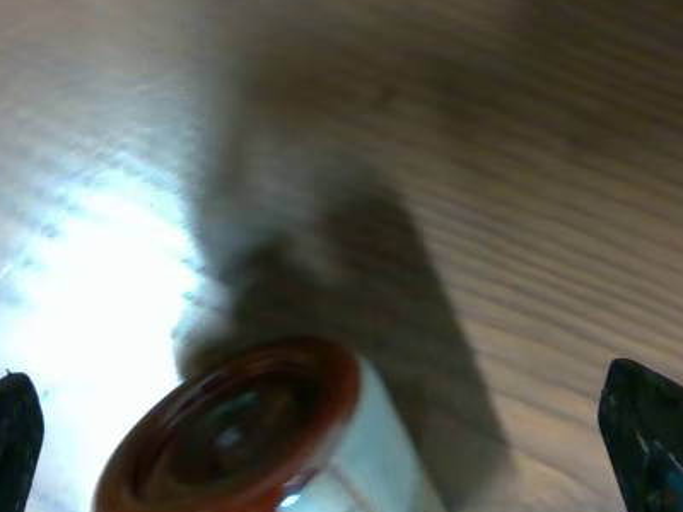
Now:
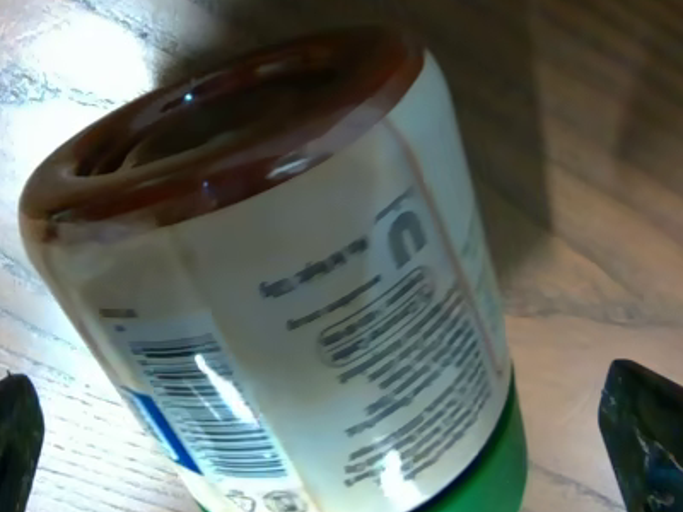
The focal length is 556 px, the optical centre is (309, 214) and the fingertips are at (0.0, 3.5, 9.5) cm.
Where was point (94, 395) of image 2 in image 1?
out of view
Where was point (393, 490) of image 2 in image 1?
out of view
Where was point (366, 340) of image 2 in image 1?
out of view
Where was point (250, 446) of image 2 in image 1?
out of view
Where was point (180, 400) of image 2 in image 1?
out of view
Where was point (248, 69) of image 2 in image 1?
[244, 365]
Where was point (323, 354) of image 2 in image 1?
out of view
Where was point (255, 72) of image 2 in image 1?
[250, 368]
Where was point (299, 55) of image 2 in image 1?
[282, 356]
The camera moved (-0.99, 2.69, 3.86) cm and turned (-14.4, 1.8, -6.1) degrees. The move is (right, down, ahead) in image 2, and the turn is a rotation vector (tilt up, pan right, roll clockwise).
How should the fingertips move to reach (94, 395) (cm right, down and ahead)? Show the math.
Same point in image 1: out of view, so can't triangulate
Depth ≈ 15.9 cm
Right of the camera = (x - centre x) * depth / focal length = (94 - 309) * 15.9 / 556 = -6.1 cm
Down from the camera = (y - centre y) * depth / focal length = (395 - 214) * 15.9 / 556 = 5.2 cm
From the fingertips = (right, down, depth) - fingertips = (-6.1, 5.2, 15.9) - (0.0, 3.5, 9.5) = (-6.1, 1.7, 6.4) cm
Between the fingers? no
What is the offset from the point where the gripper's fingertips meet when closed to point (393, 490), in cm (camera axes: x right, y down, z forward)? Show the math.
Same point in image 1: out of view, so can't triangulate
Depth ≈ 8.7 cm
Right of the camera = (x - centre x) * depth / focal length = (393 - 309) * 8.7 / 556 = 1.3 cm
Down from the camera = (y - centre y) * depth / focal length = (490 - 214) * 8.7 / 556 = 4.3 cm
From the fingertips = (right, down, depth) - fingertips = (1.3, 4.3, 8.7) - (0.0, 3.5, 9.5) = (1.3, 0.8, -0.8) cm
Between the fingers? yes
